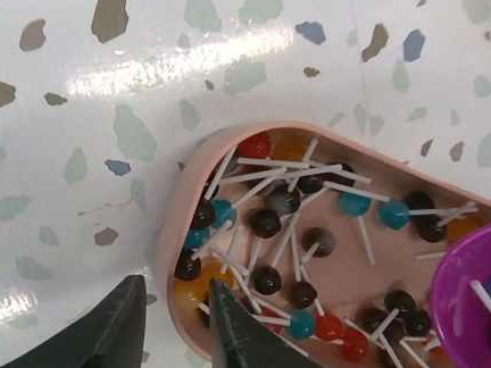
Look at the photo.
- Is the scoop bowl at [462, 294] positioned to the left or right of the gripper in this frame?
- Easy: right.
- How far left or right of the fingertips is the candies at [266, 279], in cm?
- 3.9 centimeters to the right.
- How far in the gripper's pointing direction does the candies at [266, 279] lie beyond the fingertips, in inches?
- The candies at [266, 279]: 1.3 inches.
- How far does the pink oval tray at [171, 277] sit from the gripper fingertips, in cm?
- 1.6 centimeters from the fingertips.
